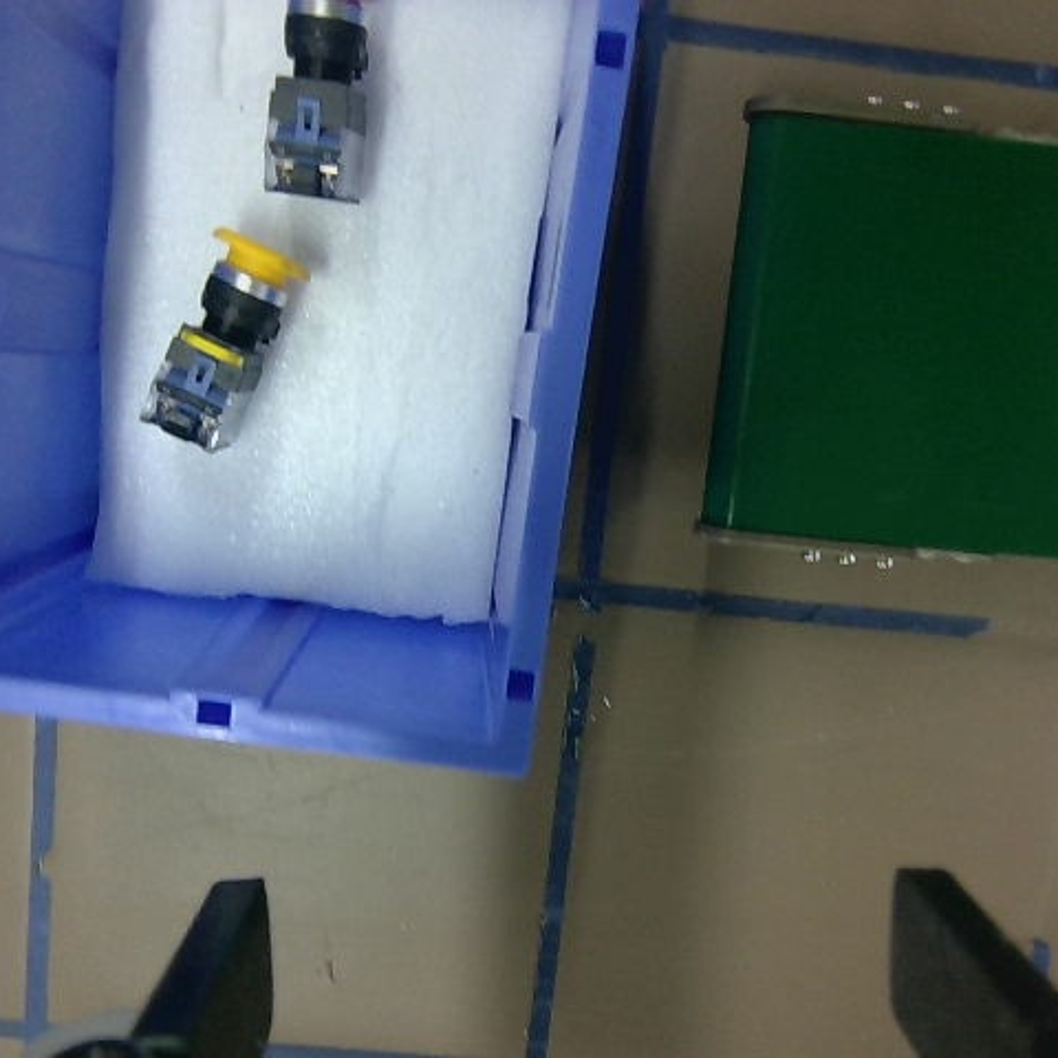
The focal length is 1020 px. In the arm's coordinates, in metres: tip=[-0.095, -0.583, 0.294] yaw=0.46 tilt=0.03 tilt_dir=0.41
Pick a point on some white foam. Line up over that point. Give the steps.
White foam: pixel (351, 497)
Spot straight below the gripper: (518, 655)
Gap right in the picture ≈ -0.062 m
Gap up in the picture ≈ 0.043 m
Picture right, in the arm's axes = (cos(yaw), sin(yaw)) = (cos(0.46), sin(0.46)) = (0.896, 0.444)
Picture up, in the arm's axes = (-sin(yaw), cos(yaw)) = (-0.444, 0.896)
Move = gap right × picture right + gap up × picture up = -0.062 × (0.896, 0.444) + 0.043 × (-0.444, 0.896) = (-0.075, 0.011) m
Target = tip + move = (-0.095, -0.583) + (-0.075, 0.011) = (-0.170, -0.572) m
Length of the move = √((-0.075)² + 0.011²) = 0.076 m
Lined up before the move (within 0.02 m)? 0.076 ≥ 0.02, so no
